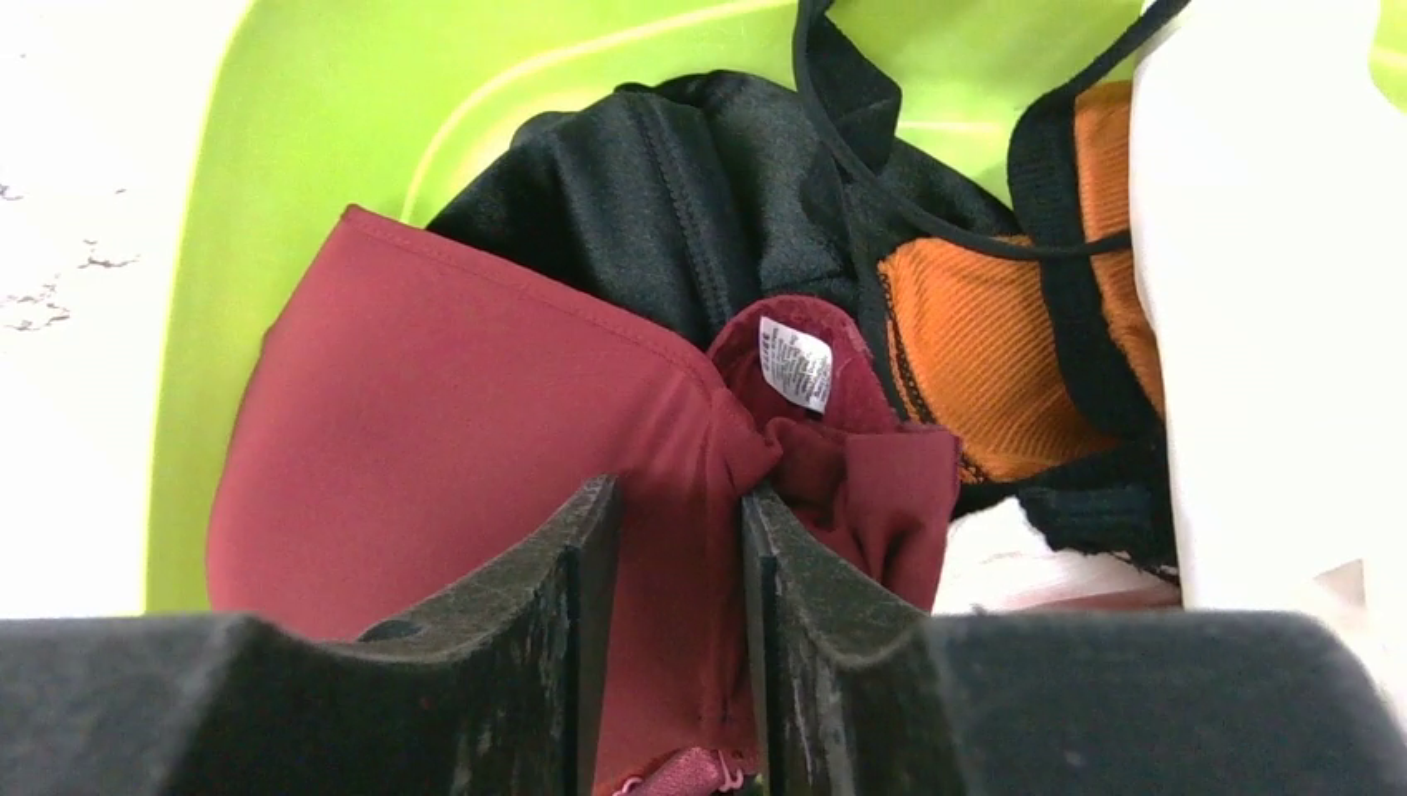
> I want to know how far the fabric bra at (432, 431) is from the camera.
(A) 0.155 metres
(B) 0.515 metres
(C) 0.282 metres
(A)
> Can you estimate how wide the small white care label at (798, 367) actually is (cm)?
1.6 centimetres
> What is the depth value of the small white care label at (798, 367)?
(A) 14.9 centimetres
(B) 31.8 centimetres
(A)
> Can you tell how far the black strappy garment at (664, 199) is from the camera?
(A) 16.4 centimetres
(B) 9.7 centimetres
(A)
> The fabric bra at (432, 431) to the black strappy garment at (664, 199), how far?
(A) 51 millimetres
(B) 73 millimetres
(B)
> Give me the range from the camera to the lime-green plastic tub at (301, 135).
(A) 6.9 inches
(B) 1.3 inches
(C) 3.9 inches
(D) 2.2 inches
(A)
